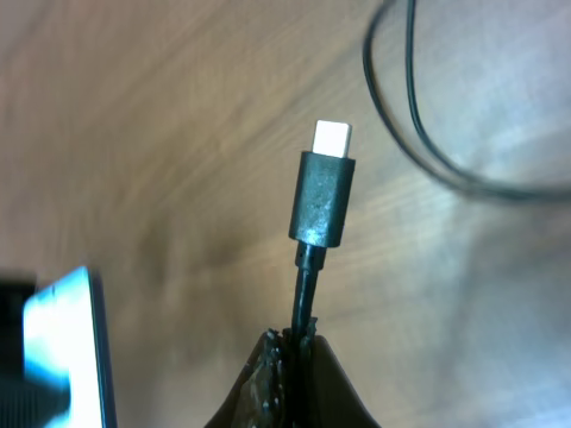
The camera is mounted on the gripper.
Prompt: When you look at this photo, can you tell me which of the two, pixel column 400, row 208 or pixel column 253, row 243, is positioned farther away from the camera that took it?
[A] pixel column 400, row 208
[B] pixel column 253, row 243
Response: [B] pixel column 253, row 243

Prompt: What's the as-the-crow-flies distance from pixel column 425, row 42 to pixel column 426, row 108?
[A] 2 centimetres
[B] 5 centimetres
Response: [B] 5 centimetres

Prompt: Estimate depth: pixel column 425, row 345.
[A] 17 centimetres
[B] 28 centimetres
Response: [B] 28 centimetres

